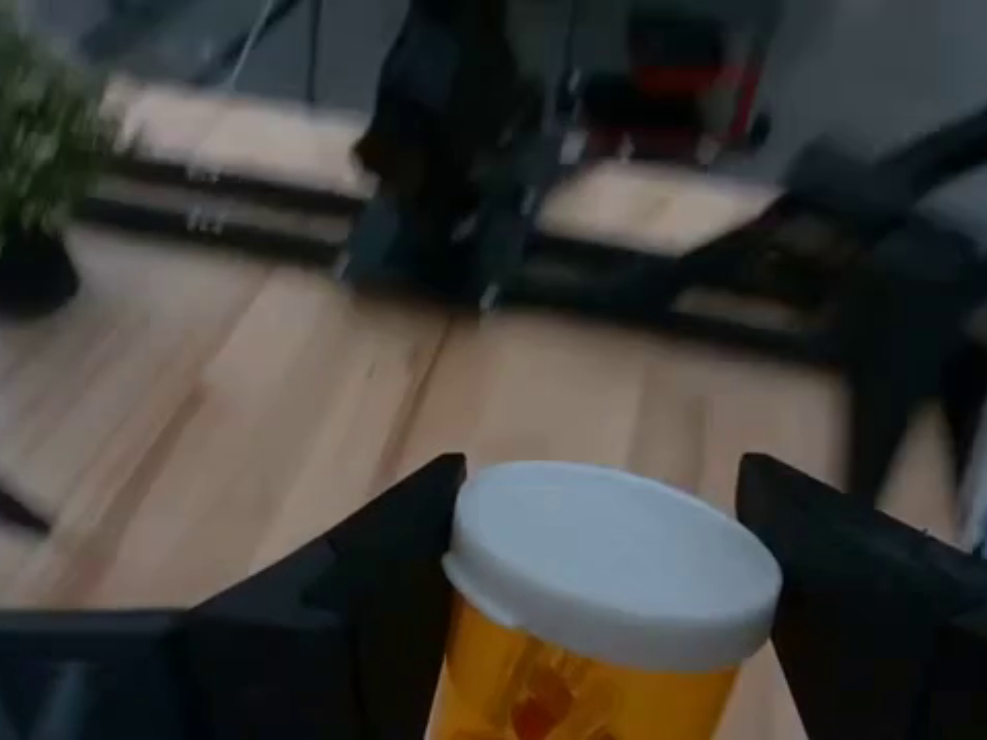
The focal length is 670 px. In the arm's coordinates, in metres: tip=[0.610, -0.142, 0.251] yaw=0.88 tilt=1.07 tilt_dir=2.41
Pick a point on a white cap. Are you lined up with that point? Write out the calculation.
White cap: at (611, 543)
Going straight down, the gripper lands at: (610, 493)
Error right in the picture ≈ -0.002 m
Error up in the picture ≈ -0.016 m
Picture right, in the arm's axes = (cos(yaw), sin(yaw)) = (cos(0.88), sin(0.88)) = (0.637, 0.771)
Picture up, in the arm's axes = (-sin(yaw), cos(yaw)) = (-0.771, 0.637)
Move = error right × picture right + error up × picture up = -0.002 × (0.637, 0.771) + (-0.016) × (-0.771, 0.637) = (0.011, -0.012) m
Goal = tip + move = (0.610, -0.142) + (0.011, -0.012) = (0.621, -0.154) m
Distance to move = √(0.011² + (-0.012)²) = 0.016 m
Lined up (within 0.02 m)? 0.016 < 0.02, so yes
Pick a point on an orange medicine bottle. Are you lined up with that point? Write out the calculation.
Orange medicine bottle: at (550, 689)
Going straight down, the gripper lands at: (610, 493)
Error right in the picture ≈ -0.010 m
Error up in the picture ≈ -0.035 m
Picture right, in the arm's axes = (cos(yaw), sin(yaw)) = (cos(0.88), sin(0.88)) = (0.637, 0.771)
Picture up, in the arm's axes = (-sin(yaw), cos(yaw)) = (-0.771, 0.637)
Move = error right × picture right + error up × picture up = -0.010 × (0.637, 0.771) + (-0.035) × (-0.771, 0.637) = (0.021, -0.030) m
Goal = tip + move = (0.610, -0.142) + (0.021, -0.030) = (0.631, -0.172) m
Distance to move = √(0.021² + (-0.030)²) = 0.037 m
Lined up (within 0.02 m)? 0.037 ≥ 0.02, so no
